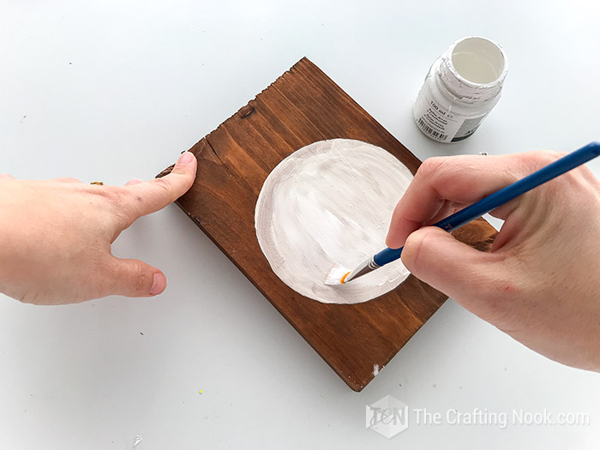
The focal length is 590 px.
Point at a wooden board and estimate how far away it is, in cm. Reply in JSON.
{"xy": [243, 184], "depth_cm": 42.6}
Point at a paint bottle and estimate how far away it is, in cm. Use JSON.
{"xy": [460, 89], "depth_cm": 39.0}
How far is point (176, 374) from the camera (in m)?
0.42
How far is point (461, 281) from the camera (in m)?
0.30
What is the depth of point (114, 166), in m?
0.46
